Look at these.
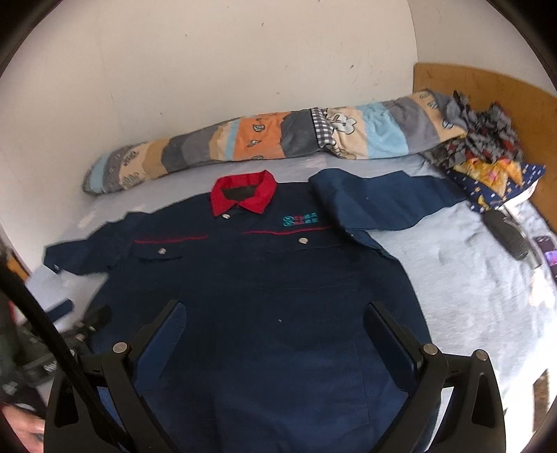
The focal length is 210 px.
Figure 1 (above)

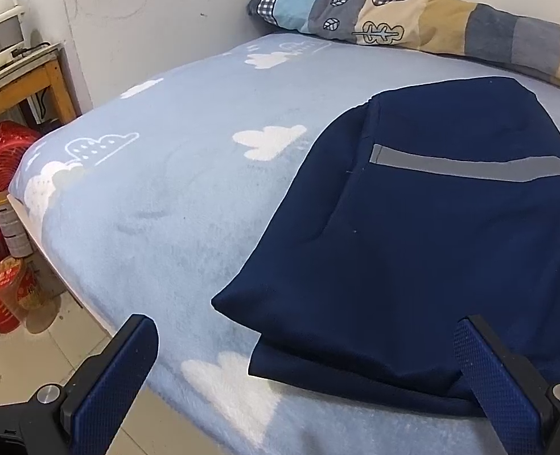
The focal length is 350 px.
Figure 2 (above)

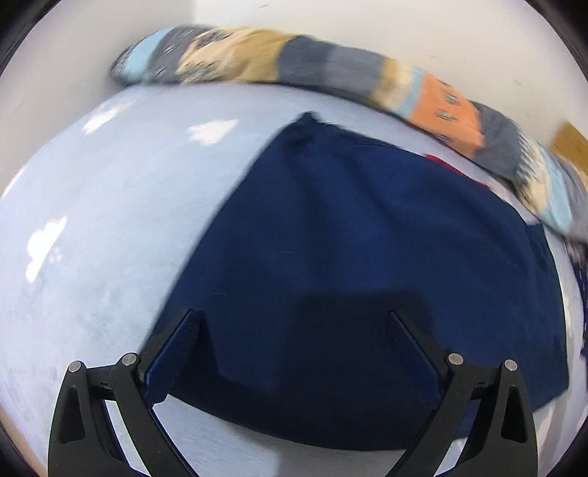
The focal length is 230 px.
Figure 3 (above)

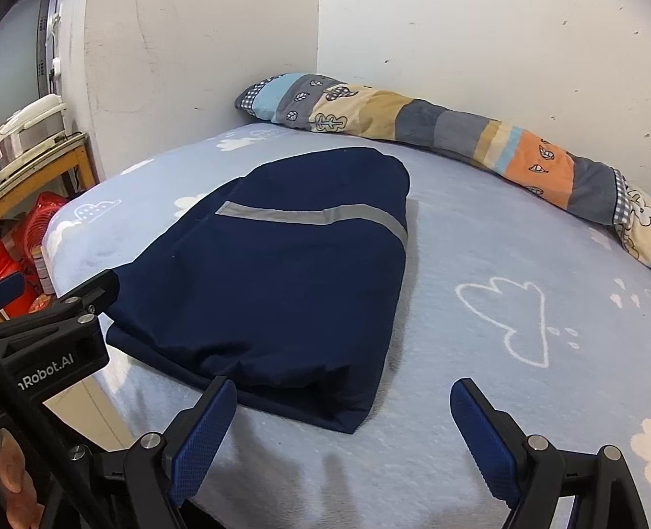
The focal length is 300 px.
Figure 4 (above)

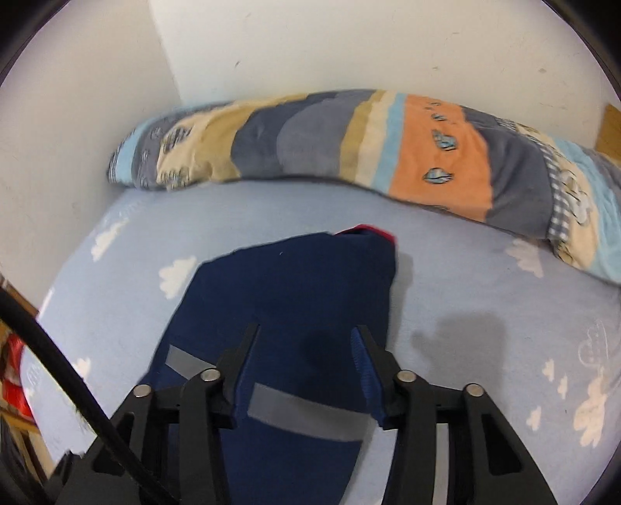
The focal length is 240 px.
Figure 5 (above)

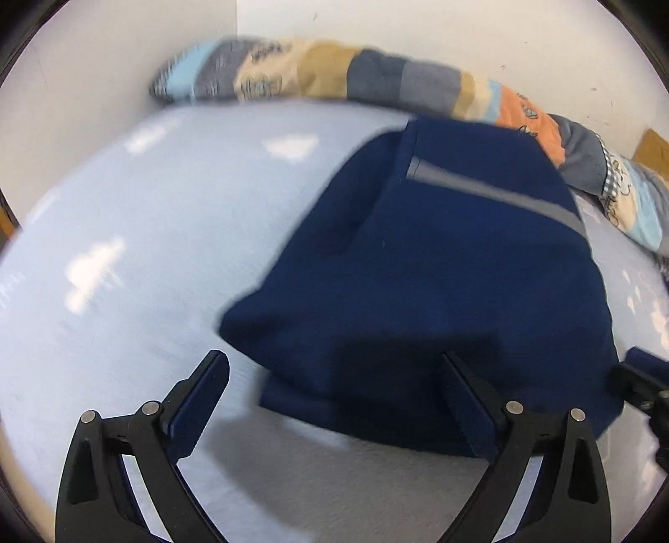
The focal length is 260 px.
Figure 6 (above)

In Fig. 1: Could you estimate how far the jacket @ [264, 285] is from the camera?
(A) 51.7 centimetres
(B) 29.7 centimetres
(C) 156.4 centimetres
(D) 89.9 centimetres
B

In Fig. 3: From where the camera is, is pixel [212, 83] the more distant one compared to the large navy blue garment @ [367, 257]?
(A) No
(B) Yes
B

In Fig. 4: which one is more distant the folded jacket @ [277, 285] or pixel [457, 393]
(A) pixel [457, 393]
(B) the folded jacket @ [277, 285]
B

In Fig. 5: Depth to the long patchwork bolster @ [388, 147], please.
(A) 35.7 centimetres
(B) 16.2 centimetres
A

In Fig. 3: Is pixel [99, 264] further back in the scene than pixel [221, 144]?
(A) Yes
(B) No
B

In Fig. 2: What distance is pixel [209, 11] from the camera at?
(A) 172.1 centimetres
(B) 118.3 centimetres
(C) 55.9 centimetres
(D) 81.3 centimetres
D

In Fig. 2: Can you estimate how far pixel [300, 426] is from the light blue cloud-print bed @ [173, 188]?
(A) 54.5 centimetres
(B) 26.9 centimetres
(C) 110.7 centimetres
B

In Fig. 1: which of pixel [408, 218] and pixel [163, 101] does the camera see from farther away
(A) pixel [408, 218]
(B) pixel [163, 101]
B

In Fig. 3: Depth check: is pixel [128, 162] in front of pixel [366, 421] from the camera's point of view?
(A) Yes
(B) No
B

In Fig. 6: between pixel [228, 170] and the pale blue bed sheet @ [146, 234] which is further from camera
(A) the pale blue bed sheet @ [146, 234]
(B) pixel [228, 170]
B

